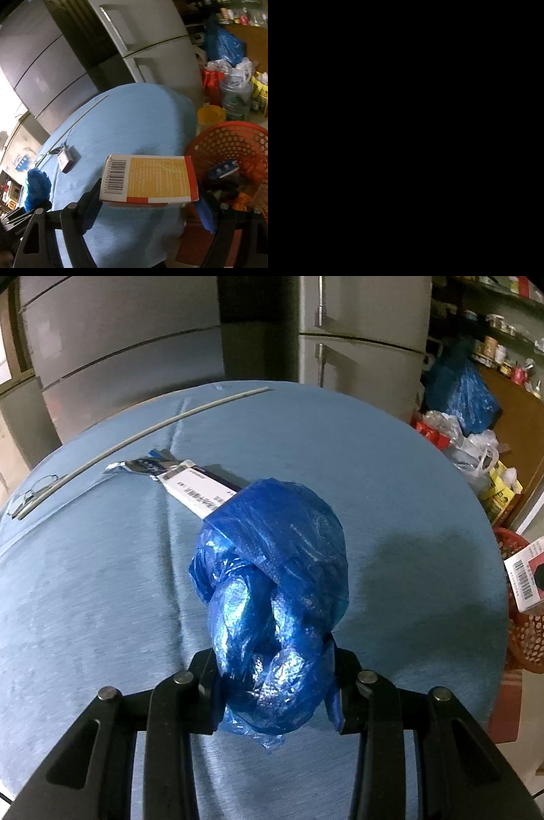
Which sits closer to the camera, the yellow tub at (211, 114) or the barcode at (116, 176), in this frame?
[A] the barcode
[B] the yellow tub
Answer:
[A] the barcode
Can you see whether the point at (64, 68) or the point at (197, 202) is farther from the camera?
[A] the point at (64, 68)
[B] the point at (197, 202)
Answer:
[A] the point at (64, 68)
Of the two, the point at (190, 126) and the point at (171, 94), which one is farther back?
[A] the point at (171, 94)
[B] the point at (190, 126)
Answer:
[A] the point at (171, 94)
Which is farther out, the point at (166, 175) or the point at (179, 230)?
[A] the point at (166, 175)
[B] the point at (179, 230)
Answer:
[B] the point at (179, 230)
